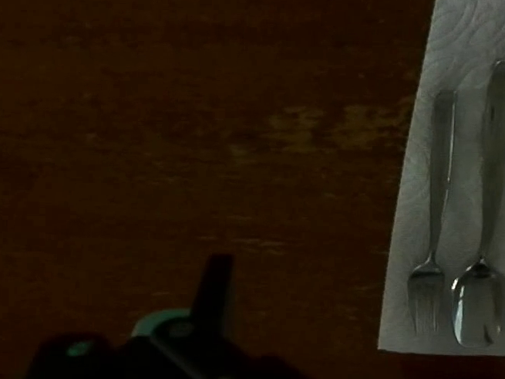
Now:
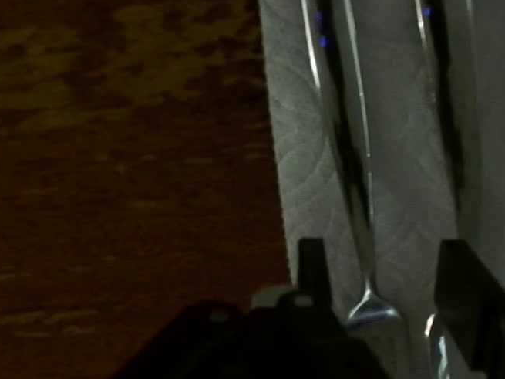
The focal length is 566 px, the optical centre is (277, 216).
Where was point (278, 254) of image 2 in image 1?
[387, 231]
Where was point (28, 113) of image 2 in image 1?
[288, 143]
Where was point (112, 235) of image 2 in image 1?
[308, 207]
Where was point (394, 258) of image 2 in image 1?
[446, 243]
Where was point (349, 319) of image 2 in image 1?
[415, 270]
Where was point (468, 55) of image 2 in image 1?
[504, 154]
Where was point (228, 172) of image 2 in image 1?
[374, 187]
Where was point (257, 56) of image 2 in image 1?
[404, 136]
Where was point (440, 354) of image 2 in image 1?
[459, 299]
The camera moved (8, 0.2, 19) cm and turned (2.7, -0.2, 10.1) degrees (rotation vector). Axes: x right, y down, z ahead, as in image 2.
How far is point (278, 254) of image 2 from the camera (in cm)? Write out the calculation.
In image 1: (387, 231)
Lens distortion: small
With the camera's turn undone = (387, 231) rotated by (-2.7, 0.2, -10.1) degrees = (392, 238)
Shift in x = 392 - 278 = 114 px
Pixels from centre = 392 - 277 = 115 px
Depth = (focal length * move right - pixels from centre * move ahead) / shift = (566 * 8 - 115 * 19) / 114 = (4528 - 2185) / 114 = 2343 / 114 = 20.6 cm
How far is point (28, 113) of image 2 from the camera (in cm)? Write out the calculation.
In image 1: (288, 143)
Lens distortion: small
With the camera's turn undone = (288, 143) rotated by (-2.7, 0.2, -10.1) degrees = (279, 169)
Shift in x = 279 - 28 = 251 px
Pixels from centre = 279 - 277 = 2 px
Depth = (focal length * move right - pixels from centre * move ahead) / shift = (566 * 8 - 2 * 19) / 251 = (4528 - 38) / 251 = 4490 / 251 = 17.9 cm
